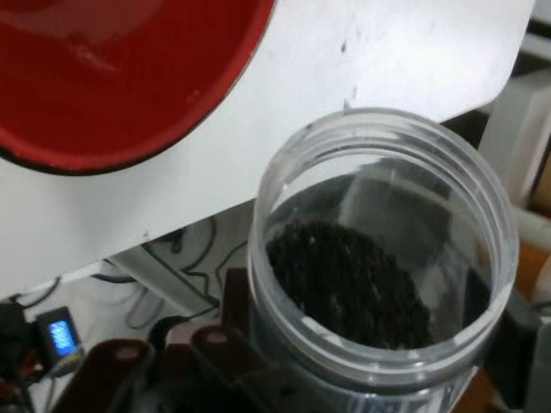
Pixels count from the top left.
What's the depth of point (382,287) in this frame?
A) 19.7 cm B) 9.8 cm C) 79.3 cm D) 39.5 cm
A)

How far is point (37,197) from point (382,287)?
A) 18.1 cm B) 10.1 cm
A)

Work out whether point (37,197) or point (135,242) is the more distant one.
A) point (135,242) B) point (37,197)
A)

